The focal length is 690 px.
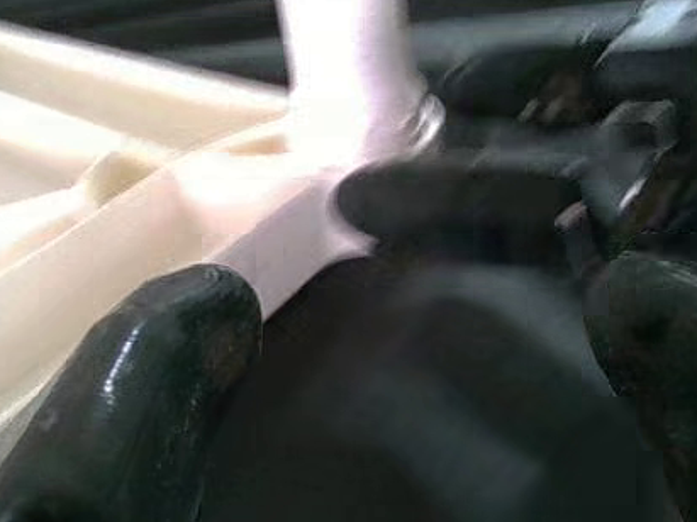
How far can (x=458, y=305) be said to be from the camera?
21.9cm

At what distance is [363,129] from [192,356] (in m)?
0.154

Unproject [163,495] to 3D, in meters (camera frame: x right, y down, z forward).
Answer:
(-0.018, 0.023, 0.068)

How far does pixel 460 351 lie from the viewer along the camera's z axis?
0.205 m

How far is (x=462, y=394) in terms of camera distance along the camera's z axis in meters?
0.194

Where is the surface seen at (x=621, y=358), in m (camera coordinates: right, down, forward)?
(0.035, 0.013, 0.089)

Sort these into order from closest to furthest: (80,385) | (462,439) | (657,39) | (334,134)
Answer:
1. (80,385)
2. (657,39)
3. (462,439)
4. (334,134)

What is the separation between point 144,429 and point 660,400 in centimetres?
5.8

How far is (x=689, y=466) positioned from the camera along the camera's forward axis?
0.076m

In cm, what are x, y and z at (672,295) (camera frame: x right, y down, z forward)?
(3.7, 0.4, 7.8)

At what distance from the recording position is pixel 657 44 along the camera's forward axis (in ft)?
0.488

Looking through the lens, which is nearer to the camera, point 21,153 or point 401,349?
point 401,349

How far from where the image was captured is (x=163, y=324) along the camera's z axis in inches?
2.93

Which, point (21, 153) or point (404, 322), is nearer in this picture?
point (404, 322)

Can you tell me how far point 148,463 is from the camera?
6.6 centimetres

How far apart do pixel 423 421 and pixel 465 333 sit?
33 millimetres

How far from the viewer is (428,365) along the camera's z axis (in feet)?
0.670

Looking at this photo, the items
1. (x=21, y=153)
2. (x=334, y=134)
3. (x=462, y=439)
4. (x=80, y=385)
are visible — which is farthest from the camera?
(x=21, y=153)

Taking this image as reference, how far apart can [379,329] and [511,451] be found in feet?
0.192

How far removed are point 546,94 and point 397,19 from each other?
0.055 m

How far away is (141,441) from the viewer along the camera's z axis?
6.5cm

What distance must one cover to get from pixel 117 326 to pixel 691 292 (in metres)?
0.062
